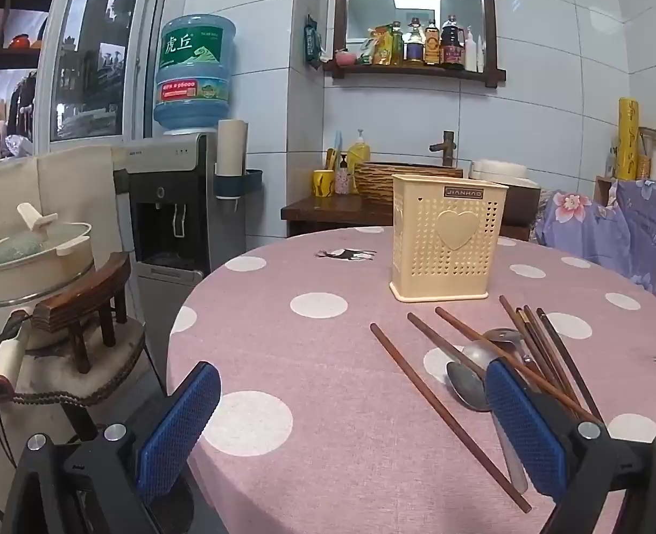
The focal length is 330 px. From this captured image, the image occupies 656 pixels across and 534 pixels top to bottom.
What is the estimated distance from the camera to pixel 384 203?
40.36 inches

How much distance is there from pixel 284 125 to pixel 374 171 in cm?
33.5

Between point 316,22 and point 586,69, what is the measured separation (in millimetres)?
1203

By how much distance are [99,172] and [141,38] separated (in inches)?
20.73

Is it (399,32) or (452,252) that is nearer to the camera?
(452,252)

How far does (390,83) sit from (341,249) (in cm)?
99.4

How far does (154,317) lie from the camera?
3.489 feet

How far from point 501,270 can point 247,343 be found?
42.8 centimetres

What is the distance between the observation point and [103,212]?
85.9 centimetres

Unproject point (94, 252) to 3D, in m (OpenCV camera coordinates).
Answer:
(-0.729, -0.045, 0.842)

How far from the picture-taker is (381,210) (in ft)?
3.25

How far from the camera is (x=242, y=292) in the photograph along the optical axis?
1.417 ft

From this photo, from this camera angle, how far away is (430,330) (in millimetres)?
327

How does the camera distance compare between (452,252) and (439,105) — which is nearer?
(452,252)

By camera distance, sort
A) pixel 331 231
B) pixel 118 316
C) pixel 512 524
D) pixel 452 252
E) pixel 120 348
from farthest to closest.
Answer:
pixel 331 231 → pixel 118 316 → pixel 120 348 → pixel 452 252 → pixel 512 524

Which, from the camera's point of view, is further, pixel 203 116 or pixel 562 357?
pixel 203 116

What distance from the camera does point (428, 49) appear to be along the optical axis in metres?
1.07

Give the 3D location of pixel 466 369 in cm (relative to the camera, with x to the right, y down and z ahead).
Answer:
(11.2, 8.4, 24.3)

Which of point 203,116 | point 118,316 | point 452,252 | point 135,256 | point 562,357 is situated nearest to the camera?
point 562,357

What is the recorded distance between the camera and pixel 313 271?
0.51 m

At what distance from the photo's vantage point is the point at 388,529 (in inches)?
5.31

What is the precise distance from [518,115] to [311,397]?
1.41 m

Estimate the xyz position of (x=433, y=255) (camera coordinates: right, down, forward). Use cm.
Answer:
(12.8, -1.4, 38.7)
